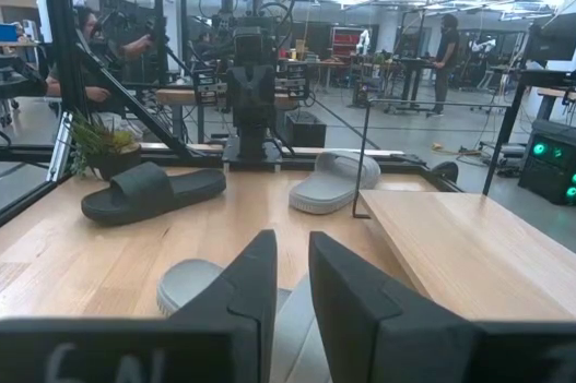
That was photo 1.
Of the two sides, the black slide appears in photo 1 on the left.
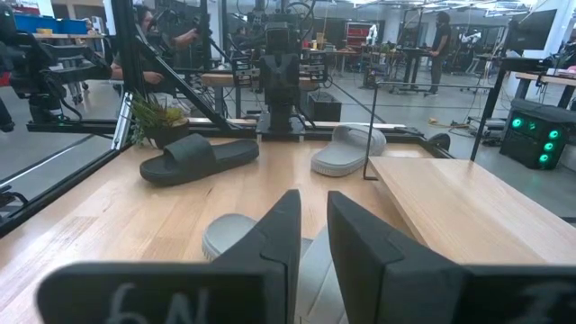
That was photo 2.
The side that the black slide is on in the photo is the left.
